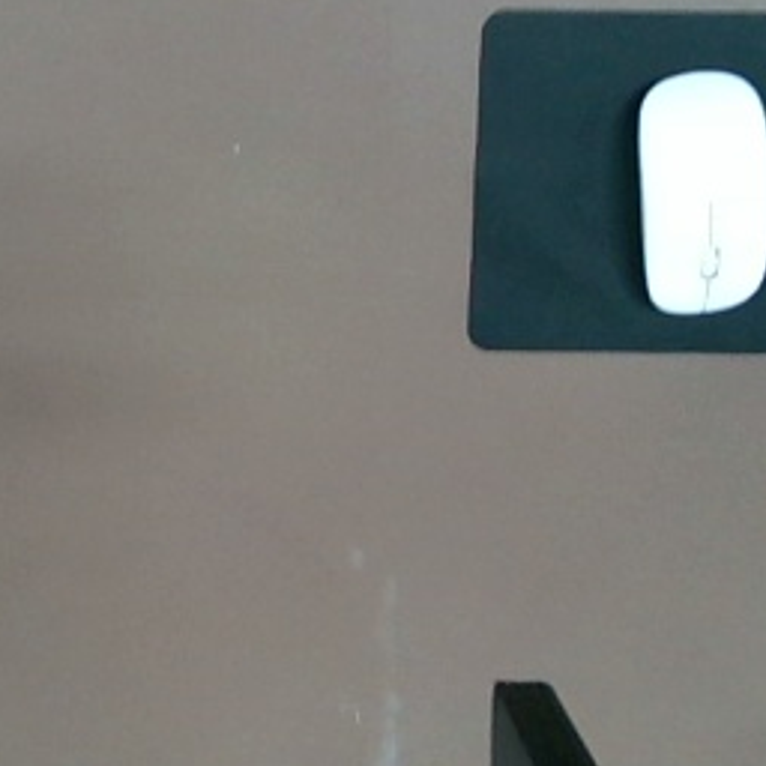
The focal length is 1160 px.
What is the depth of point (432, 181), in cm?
54.6
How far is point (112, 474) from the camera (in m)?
0.59
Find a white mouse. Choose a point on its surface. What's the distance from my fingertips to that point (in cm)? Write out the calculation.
Where the fingertips would meet: pixel (155, 705), depth ≈ 16.4 cm
White mouse: pixel (701, 121), depth ≈ 52.5 cm
Ahead = object depth − fingertip depth = 52.5 − 16.4 = 36.1 cm
Right of the fingertips ≈ 22.5 cm
Down from the fingertips ≈ -12.9 cm
Straight-line distance = √(ahead² + right² + down²) = √(36.1² + 22.5² + (-12.9)²) = 44.5 cm
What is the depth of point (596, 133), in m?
0.54
